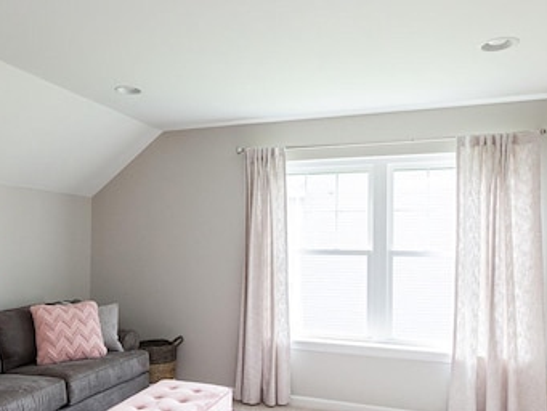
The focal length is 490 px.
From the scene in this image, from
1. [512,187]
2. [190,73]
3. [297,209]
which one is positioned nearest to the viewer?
[190,73]

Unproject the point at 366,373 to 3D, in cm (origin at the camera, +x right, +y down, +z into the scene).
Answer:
(76, 139, 398)

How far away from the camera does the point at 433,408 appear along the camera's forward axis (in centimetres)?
380

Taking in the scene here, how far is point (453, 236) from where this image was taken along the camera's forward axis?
155 inches

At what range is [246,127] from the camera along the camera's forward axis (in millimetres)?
4414

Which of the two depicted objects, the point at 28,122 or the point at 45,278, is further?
the point at 45,278

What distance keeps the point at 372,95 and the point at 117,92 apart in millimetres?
1841

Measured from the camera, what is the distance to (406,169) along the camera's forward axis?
4.09 m

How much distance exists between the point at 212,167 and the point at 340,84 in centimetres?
157

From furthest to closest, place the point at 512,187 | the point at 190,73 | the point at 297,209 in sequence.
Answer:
1. the point at 297,209
2. the point at 512,187
3. the point at 190,73

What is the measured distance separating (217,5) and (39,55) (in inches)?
47.6

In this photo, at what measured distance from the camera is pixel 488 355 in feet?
11.9

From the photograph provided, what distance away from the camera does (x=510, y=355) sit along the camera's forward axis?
11.7 feet

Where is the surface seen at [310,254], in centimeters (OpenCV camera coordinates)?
(31, 44, 430)

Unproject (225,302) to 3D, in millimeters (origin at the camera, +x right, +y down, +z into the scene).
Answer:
(-448, 890, 4351)

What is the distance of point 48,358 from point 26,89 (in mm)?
1944

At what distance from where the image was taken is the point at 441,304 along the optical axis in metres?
3.92

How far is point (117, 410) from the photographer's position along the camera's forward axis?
2614mm

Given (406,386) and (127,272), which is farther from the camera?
(127,272)

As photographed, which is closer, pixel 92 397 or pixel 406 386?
pixel 92 397

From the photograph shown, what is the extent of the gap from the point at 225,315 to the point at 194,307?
32 centimetres

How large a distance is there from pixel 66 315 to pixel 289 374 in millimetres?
1906

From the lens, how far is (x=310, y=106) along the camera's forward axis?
155 inches
